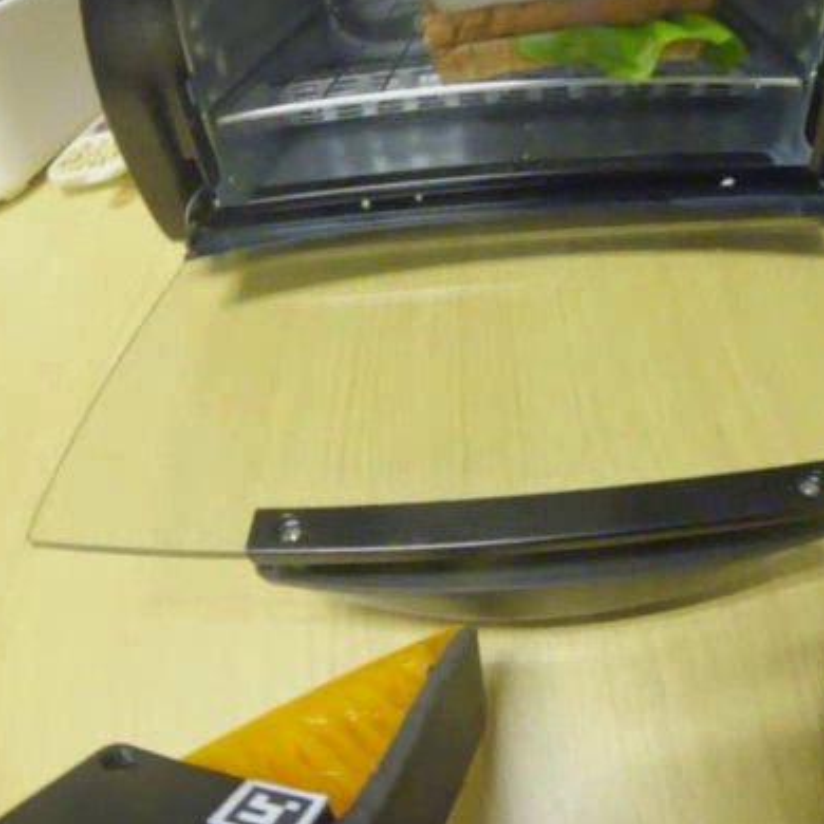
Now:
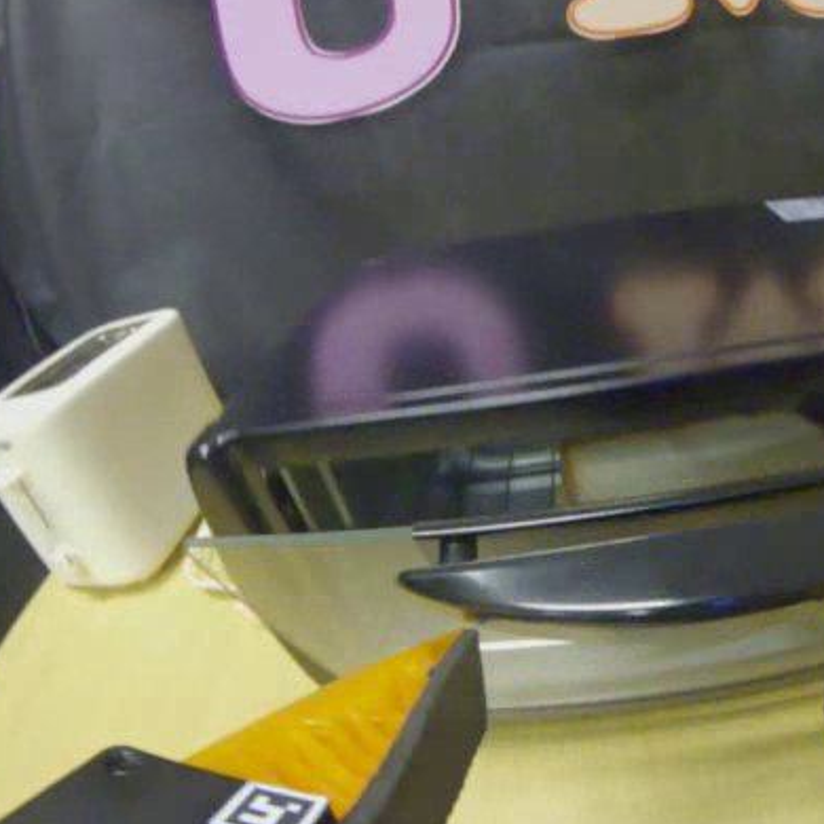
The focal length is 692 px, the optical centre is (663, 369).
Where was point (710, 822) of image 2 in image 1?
[511, 351]
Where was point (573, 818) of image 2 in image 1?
[364, 347]
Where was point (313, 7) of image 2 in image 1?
out of view
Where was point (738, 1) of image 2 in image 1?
out of view
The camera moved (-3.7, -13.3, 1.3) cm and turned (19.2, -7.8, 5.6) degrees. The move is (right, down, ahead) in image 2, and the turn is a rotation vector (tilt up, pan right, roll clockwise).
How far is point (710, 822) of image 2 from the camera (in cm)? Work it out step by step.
In image 1: (511, 351)
Lens distortion: too large to triangulate
Estimated depth ≈ 22.3 cm
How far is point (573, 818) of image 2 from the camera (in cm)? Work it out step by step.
In image 1: (364, 347)
Lens distortion: too large to triangulate
Estimated depth ≈ 22.9 cm
